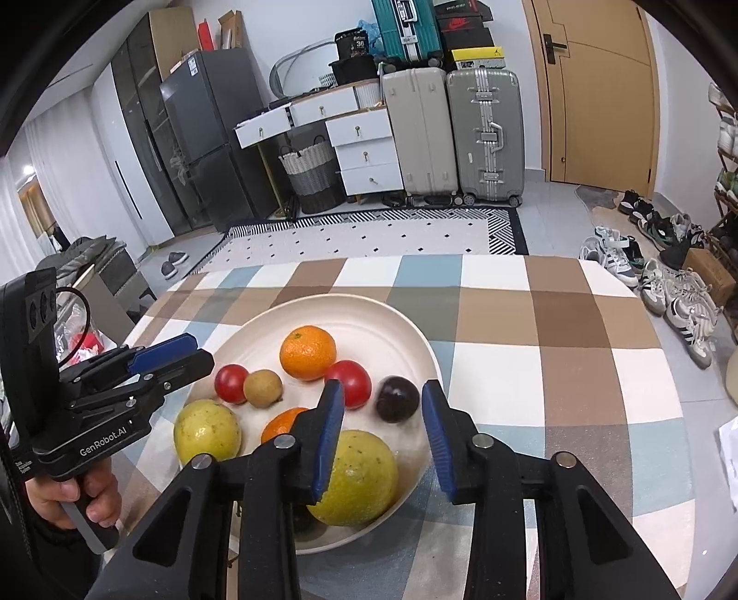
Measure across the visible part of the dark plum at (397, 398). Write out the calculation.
Actual size ≈ 2.7 cm
Edges: (391, 423), (404, 378)
Apparent size = sqrt((404 - 391)^2 + (423 - 378)^2) = 47 px
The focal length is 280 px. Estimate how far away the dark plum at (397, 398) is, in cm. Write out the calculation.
Depth = focal length * actual size / apparent size = 280 * 2.7 / 47 = 16.1 cm
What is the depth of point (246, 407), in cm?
19.8
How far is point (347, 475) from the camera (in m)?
0.106
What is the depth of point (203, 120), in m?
1.256
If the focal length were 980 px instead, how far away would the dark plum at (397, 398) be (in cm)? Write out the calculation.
Depth = focal length * actual size / apparent size = 980 * 2.7 / 47 = 56.3 cm
